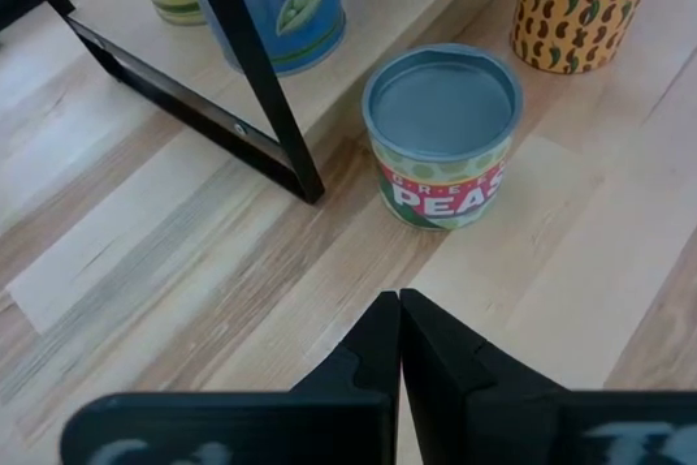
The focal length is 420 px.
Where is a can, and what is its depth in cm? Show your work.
Location: (441, 99)
Edges: (408, 222), (459, 44)
Size in pixels = sqrt((459 - 408)^2 + (222 - 44)^2) = 185 px
Actual size ≈ 8.1 cm
Distance from the camera = focal length * actual size / size in pixels = 420 * 8.1 / 185 = 18.4 cm
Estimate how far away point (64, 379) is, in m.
0.20
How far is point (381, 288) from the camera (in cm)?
19.8
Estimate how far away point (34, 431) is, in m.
0.19
